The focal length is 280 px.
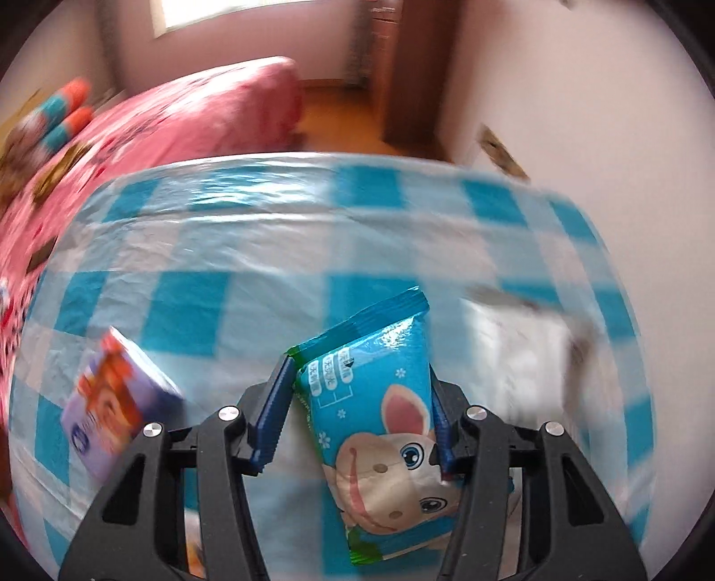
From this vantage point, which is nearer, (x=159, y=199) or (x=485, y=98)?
(x=159, y=199)

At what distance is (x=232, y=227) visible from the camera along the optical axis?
0.174 metres

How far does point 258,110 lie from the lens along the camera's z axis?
0.744m

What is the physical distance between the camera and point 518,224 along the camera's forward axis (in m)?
0.200

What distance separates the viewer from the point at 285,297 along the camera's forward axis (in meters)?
0.150

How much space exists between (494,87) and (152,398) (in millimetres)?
1139

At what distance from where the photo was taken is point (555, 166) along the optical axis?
50.3cm

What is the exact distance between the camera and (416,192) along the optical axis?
0.672ft

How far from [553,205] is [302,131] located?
1.493 meters

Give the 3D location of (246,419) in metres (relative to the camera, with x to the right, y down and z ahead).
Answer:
(-0.035, 0.041, 0.077)

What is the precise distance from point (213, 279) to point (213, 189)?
93 millimetres

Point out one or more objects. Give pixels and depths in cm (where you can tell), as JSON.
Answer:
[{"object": "counter", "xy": [250, 250], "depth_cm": 16.5}, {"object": "purple-and-orange carton", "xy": [112, 420]}, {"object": "bed", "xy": [188, 121], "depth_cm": 48.2}, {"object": "blue snack packet", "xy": [380, 429], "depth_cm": 8.7}, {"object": "white bag", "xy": [519, 358], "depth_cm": 13.9}, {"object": "dark wooden cabinet", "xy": [402, 67], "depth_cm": 96.3}]

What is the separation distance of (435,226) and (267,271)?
0.118 metres

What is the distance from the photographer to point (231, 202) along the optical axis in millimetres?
187

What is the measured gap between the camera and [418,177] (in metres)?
0.217

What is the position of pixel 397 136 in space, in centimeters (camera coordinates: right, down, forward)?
(24.0, -85.1, 131.6)

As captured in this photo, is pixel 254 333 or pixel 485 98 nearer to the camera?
pixel 254 333

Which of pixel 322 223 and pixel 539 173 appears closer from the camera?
pixel 322 223
